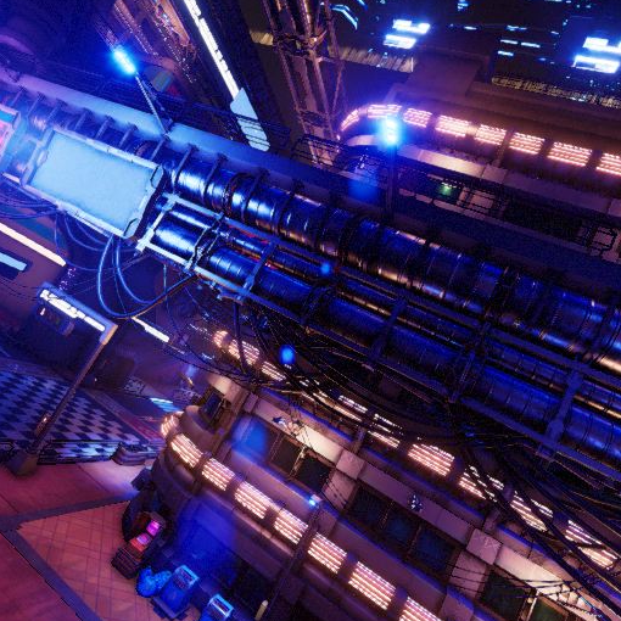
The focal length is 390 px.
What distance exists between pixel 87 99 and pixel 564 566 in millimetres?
24407

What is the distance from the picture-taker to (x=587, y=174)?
53.1 feet

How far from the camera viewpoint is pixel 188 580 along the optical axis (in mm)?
14043

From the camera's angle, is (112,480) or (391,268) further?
(112,480)

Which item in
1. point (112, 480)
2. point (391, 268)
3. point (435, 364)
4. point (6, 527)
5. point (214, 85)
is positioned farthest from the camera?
point (214, 85)

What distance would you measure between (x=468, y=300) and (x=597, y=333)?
3.22 metres

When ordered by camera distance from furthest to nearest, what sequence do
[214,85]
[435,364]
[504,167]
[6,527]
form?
[214,85] > [504,167] > [6,527] > [435,364]

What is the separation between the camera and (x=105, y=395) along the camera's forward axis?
34.4 m

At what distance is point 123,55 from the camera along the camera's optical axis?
12961 millimetres

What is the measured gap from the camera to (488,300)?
441 inches

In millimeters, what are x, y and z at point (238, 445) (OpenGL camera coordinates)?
(-3091, -5724, -16676)

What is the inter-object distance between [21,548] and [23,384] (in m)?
17.6

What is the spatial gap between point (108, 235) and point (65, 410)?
1511 centimetres

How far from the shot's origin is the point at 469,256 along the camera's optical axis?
11.9 metres

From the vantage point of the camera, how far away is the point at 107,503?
18041mm

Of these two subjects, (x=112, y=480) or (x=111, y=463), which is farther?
(x=111, y=463)

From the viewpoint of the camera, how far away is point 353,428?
15.5m

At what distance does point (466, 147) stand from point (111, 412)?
101 ft

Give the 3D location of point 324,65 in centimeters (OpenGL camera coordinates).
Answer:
(76, 1342, -2112)

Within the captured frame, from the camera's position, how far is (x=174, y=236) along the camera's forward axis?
15344 mm

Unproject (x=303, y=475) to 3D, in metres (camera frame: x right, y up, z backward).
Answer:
(-0.27, -6.67, -15.86)

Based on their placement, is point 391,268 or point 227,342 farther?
point 227,342

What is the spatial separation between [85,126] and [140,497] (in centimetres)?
1747
